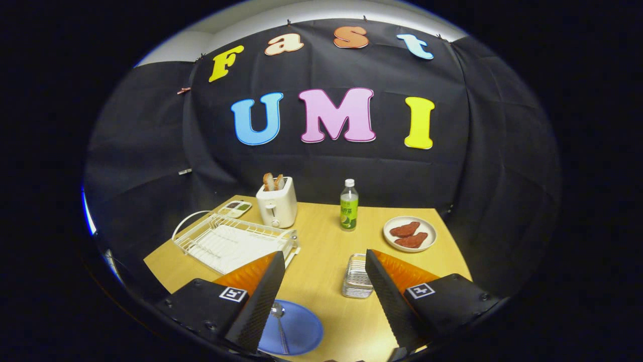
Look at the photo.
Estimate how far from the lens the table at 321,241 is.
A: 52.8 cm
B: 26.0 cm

A

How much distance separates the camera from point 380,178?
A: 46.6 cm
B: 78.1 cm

B

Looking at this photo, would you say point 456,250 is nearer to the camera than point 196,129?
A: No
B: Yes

B

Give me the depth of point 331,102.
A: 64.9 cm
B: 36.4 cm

A

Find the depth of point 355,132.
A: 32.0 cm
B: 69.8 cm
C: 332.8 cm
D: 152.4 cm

B

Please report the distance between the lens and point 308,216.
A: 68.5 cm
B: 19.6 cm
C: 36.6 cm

A

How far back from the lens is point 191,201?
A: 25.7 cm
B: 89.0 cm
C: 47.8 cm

B

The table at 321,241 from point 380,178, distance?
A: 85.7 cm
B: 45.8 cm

B

